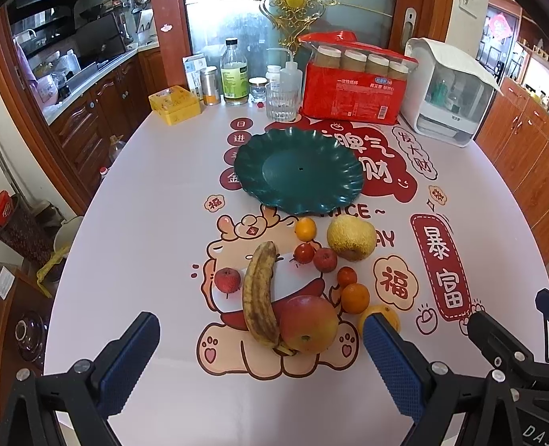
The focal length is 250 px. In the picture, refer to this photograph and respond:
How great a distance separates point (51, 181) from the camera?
0.853 metres

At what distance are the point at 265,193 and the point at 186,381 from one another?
309 mm

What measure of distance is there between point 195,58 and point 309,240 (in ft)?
2.064

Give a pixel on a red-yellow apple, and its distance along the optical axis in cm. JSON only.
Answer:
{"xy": [309, 323], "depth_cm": 24.4}

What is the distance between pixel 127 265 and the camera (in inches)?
13.17

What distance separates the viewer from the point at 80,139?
1045mm

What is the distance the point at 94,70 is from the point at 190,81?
3.984ft

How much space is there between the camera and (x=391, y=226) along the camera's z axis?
1.306 feet

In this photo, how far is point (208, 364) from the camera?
25.9cm

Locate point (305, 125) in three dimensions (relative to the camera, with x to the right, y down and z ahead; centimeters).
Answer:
(7.8, -24.4, 57.8)

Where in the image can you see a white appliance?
[449,94]

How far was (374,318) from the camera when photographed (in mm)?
102

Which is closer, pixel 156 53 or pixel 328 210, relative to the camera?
pixel 328 210

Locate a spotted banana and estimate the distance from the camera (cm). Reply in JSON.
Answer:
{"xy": [258, 290], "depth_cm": 28.8}

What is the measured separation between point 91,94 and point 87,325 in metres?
1.526

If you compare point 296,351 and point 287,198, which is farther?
point 287,198

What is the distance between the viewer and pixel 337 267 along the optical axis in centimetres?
34.7

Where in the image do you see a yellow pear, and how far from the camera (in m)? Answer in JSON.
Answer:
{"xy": [351, 239], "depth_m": 0.308}

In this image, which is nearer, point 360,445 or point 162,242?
point 360,445

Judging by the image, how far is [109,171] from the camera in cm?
47.2

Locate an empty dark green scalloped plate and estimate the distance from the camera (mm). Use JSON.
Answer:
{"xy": [298, 171], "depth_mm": 456}

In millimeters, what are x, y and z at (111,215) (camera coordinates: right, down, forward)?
(-309, -22, 394)

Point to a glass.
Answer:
(280, 99)
